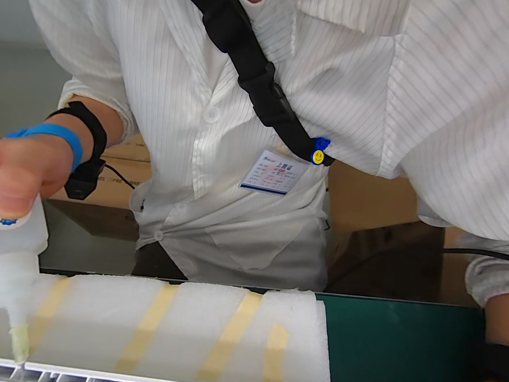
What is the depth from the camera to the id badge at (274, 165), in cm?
30.4
